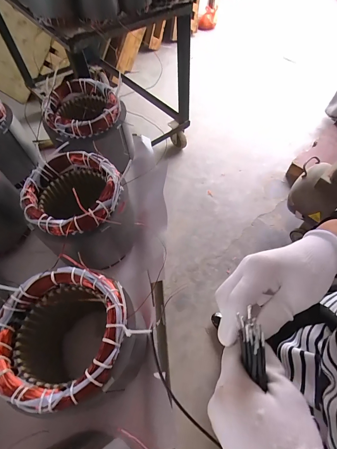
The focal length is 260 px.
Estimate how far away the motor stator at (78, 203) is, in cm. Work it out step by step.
Edges: (92, 152), (92, 269)
True span ≈ 18.9 cm
Span in pixels = 269 − 152 = 117 px
Distance = focal length × true span / span in pixels = 260 × 18.9 / 117 = 42.0 cm
